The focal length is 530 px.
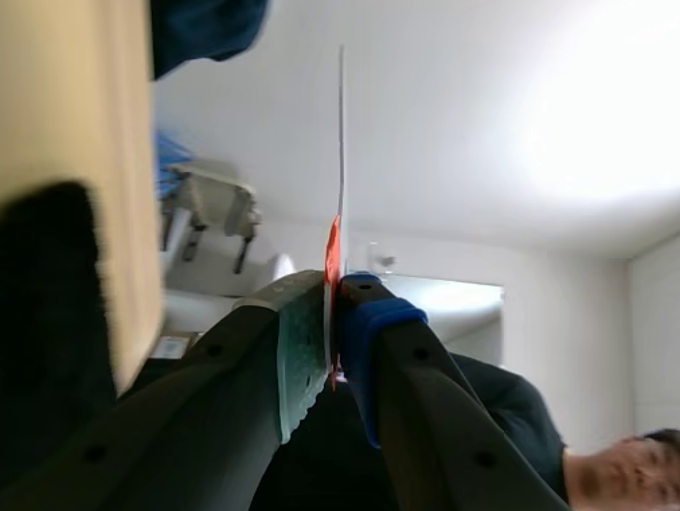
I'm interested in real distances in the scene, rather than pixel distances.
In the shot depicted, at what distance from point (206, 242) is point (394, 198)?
3.309ft

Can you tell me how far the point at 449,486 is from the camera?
0.060m

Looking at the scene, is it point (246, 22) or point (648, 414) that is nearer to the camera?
point (246, 22)

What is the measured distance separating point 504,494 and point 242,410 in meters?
0.044

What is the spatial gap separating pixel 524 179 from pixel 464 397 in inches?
86.43

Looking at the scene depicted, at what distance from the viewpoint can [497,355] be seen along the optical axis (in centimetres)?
273.3

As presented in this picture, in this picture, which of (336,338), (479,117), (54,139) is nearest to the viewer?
(336,338)

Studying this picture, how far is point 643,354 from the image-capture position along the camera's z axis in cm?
258.7

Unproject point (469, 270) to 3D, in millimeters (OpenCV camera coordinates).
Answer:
(705, 84, 2817)

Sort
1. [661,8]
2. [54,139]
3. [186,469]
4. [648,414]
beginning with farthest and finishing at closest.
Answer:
[648,414], [661,8], [54,139], [186,469]

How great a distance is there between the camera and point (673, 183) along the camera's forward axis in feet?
6.458

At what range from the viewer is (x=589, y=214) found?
2.327 m

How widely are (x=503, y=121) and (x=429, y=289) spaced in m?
1.261

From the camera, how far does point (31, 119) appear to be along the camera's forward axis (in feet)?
0.534

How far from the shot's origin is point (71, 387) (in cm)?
17.2

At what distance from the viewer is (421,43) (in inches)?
58.54

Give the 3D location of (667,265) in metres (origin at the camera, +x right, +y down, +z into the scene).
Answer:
(1.600, 0.047, 2.437)

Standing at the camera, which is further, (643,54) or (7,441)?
(643,54)

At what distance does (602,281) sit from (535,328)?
47.9 centimetres

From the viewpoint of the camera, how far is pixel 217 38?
0.635m

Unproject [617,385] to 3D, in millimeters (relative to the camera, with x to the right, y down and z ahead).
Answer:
(1482, 693, 2663)
